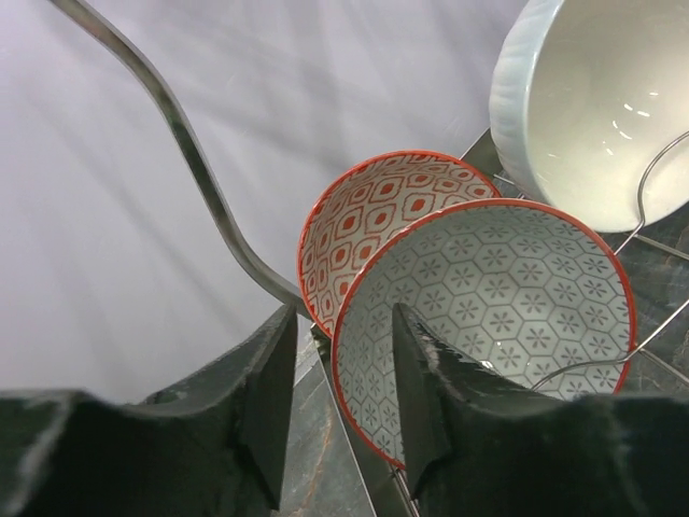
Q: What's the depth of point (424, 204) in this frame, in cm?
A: 25.7 centimeters
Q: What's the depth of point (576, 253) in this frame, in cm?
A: 16.1 centimeters
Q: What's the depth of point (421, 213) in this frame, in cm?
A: 26.2 centimeters
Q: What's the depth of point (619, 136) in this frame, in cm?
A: 19.3 centimeters
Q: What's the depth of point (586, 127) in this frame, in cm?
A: 19.4 centimeters
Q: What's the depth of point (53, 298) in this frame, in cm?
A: 32.6 centimeters
